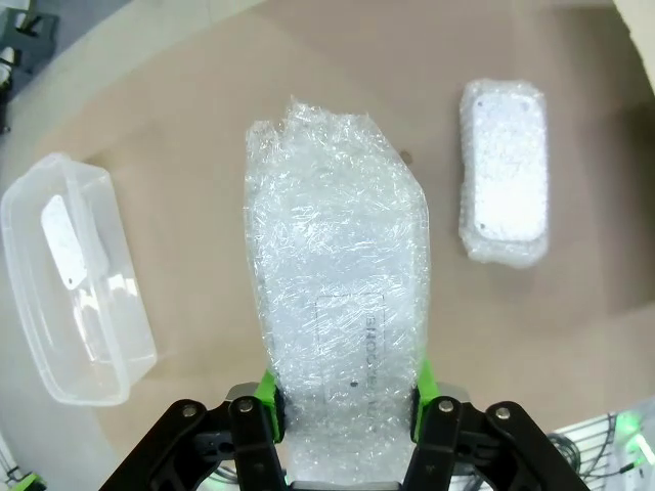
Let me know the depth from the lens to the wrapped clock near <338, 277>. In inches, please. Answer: The wrapped clock near <338, 277> sits about 4.2 in away.
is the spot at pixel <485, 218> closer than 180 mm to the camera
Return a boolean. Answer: False
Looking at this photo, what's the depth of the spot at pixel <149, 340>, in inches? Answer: Somewhere near 18.2 in.
